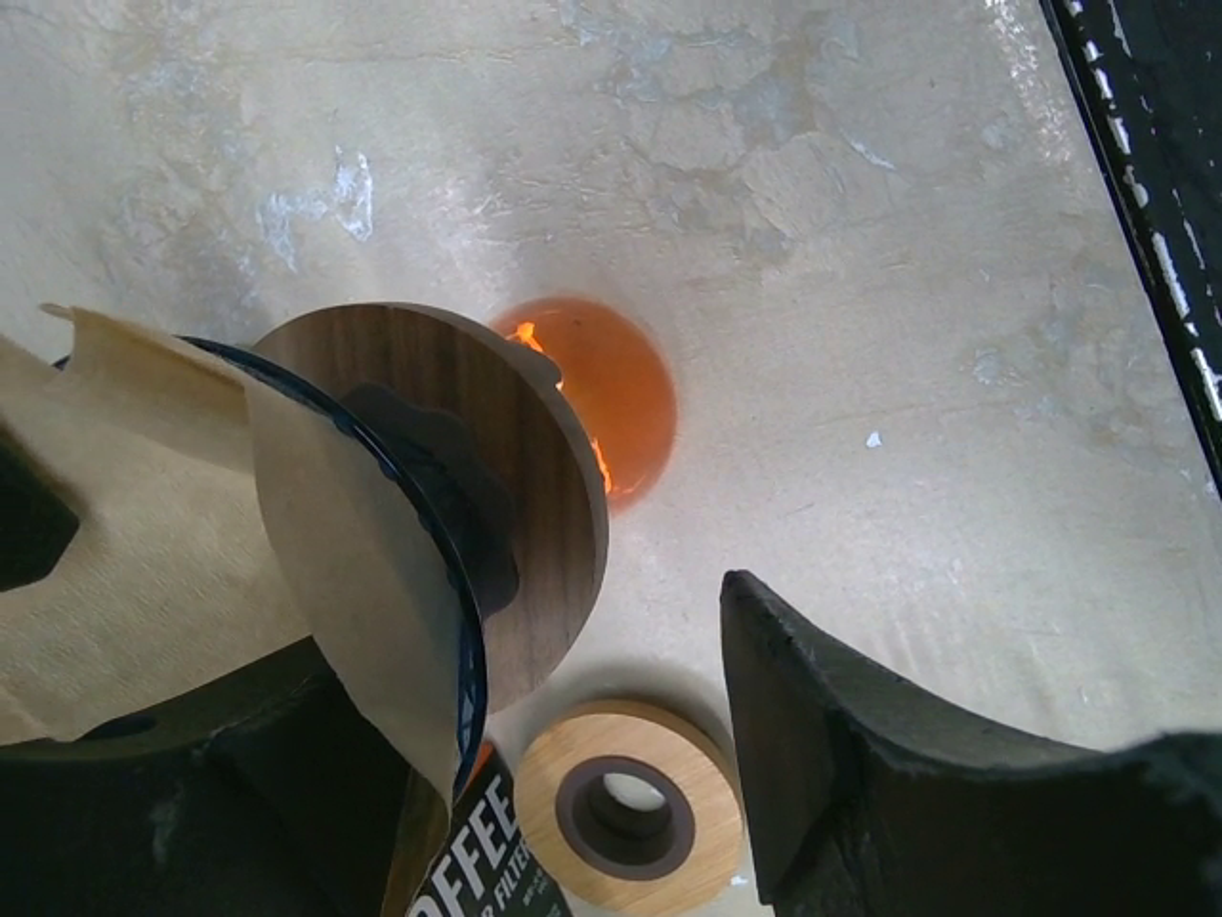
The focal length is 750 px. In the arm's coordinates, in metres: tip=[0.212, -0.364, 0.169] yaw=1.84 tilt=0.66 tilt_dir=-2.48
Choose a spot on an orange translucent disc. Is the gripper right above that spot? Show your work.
Orange translucent disc: at (621, 392)
Spot straight below the gripper: (590, 577)
Gap right in the image ~ -0.033 m, ignoring height (the point only appears right of the landing spot because of the viewpoint)
Gap up in the image ~ 0.020 m
Image right, in the arm's axes = (cos(yaw), sin(yaw)) = (cos(1.84), sin(1.84)) = (-0.266, 0.964)
Image up, in the arm's axes = (-sin(yaw), cos(yaw)) = (-0.964, -0.266)
Move = gap right * image right + gap up * image up = -0.033 * (-0.266, 0.964) + 0.020 * (-0.964, -0.266) = (-0.011, -0.037) m
New position = tip + move = (0.212, -0.364) + (-0.011, -0.037) = (0.201, -0.401) m
Distance to move = sqrt((-0.011)**2 + (-0.037)**2) = 0.039 m
Lined up (within 0.02 m)? 0.039 >= 0.02, so no
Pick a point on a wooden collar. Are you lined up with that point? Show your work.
Wooden collar: at (537, 480)
Spot straight below the gripper: (590, 577)
Gap right in the image ~ -0.010 m
Gap up in the image ~ 0.021 m
Image right, in the arm's axes = (cos(yaw), sin(yaw)) = (cos(1.84), sin(1.84)) = (-0.266, 0.964)
Image up, in the arm's axes = (-sin(yaw), cos(yaw)) = (-0.964, -0.266)
Move = gap right * image right + gap up * image up = -0.010 * (-0.266, 0.964) + 0.021 * (-0.964, -0.266) = (-0.018, -0.015) m
New position = tip + move = (0.212, -0.364) + (-0.018, -0.015) = (0.194, -0.379) m
Distance to move = sqrt((-0.018)**2 + (-0.015)**2) = 0.023 m
Lined up (within 0.02 m)? 0.023 >= 0.02, so no
